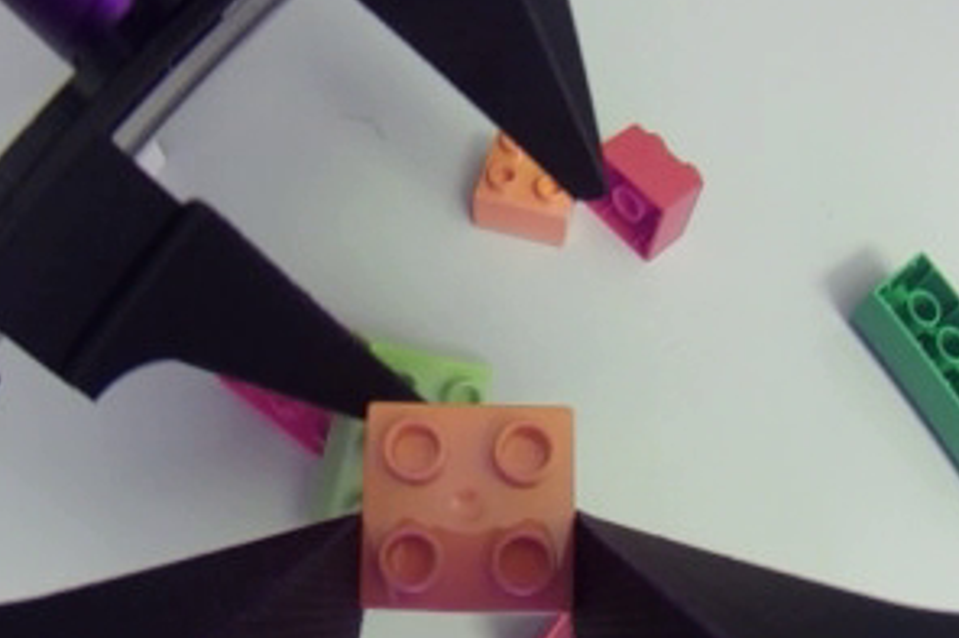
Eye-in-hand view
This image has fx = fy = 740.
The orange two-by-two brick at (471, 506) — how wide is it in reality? It's about 3.2 centimeters across.
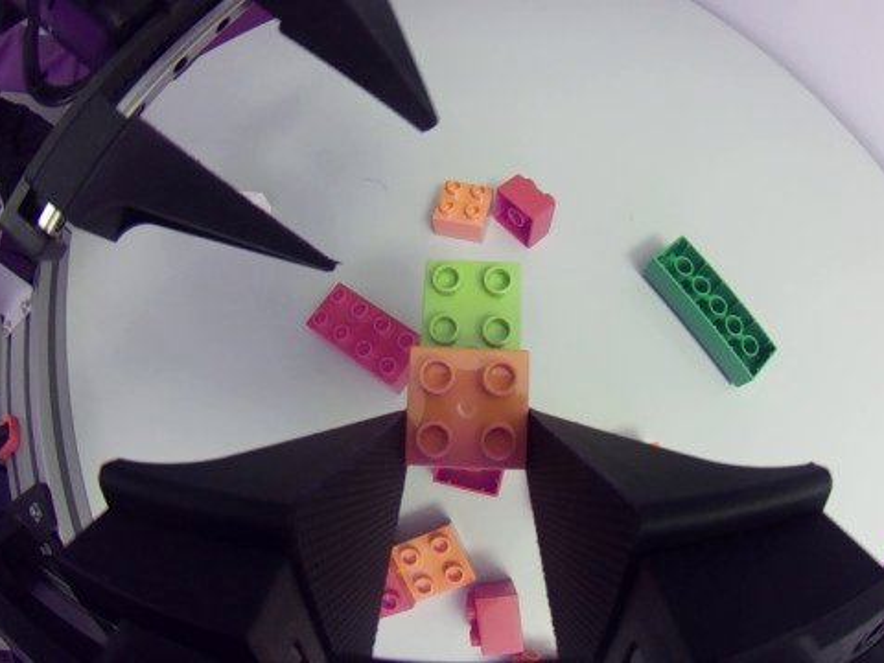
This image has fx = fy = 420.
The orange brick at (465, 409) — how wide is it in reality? It's about 3.2 centimeters across.
